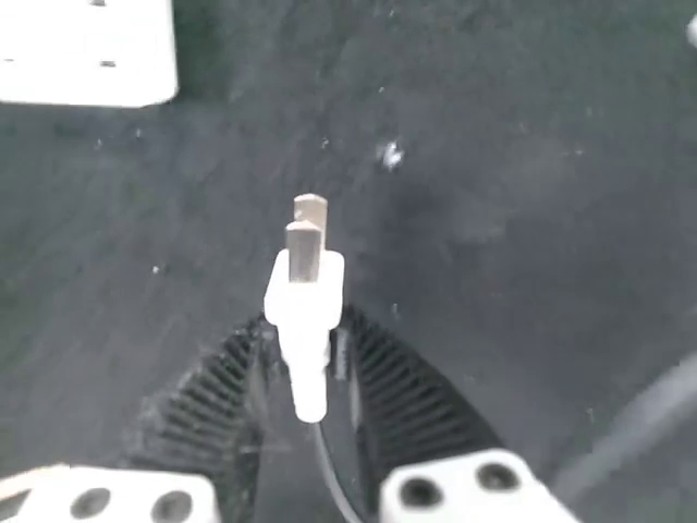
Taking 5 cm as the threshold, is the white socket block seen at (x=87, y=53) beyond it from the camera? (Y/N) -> Y
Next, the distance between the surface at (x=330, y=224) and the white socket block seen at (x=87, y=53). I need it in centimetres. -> 7.3 cm
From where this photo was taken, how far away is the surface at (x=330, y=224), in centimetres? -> 14.6 cm
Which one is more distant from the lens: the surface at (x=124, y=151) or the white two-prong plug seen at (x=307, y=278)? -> The surface at (x=124, y=151)
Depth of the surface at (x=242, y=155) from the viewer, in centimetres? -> 13.7 cm
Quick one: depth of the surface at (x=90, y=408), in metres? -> 0.169 m
